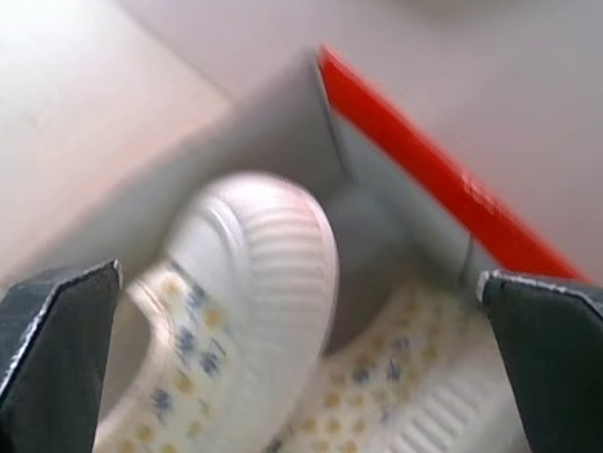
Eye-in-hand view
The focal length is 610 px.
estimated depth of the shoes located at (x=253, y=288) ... 0.182 m
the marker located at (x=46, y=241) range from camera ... no marker in this image
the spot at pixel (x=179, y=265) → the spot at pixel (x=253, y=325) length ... 0.030 m
